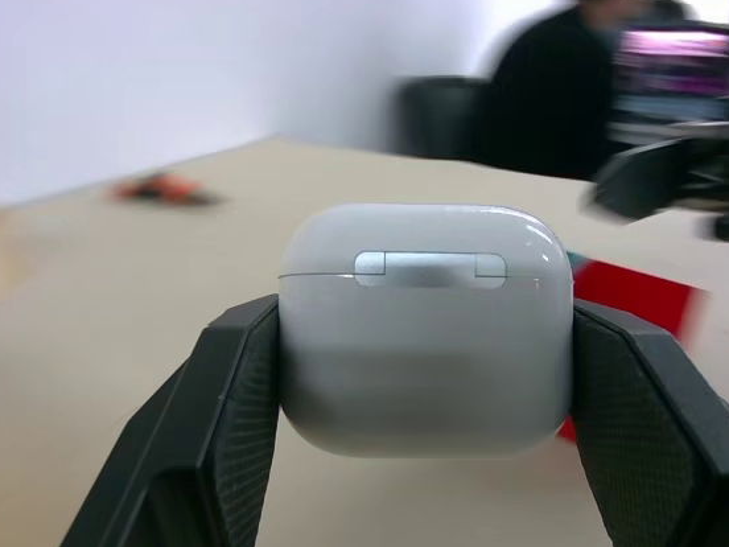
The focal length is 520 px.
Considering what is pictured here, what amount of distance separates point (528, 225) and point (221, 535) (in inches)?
2.57

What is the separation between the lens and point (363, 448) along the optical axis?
0.284ft

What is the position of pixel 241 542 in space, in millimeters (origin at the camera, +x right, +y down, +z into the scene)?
(-16, 35, 67)

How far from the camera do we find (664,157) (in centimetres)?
20.1

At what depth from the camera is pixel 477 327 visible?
0.082 m

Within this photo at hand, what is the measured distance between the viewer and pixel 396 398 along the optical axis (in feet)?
0.274

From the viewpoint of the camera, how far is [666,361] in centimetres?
6.7

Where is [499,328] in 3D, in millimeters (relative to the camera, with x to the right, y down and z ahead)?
(22, 9, 82)

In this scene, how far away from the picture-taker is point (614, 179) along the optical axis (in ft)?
0.646

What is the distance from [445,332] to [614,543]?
39mm

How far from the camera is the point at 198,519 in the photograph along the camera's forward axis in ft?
0.199

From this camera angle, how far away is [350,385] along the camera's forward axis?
0.084 meters

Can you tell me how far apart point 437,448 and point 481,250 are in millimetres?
34

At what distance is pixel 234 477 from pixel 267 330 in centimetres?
2.6

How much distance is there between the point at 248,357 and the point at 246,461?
0.57 inches

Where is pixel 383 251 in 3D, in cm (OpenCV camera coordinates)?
(0.3, -0.4, 8.6)

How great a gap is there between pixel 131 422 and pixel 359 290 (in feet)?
0.124

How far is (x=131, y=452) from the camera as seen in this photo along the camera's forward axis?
62 mm
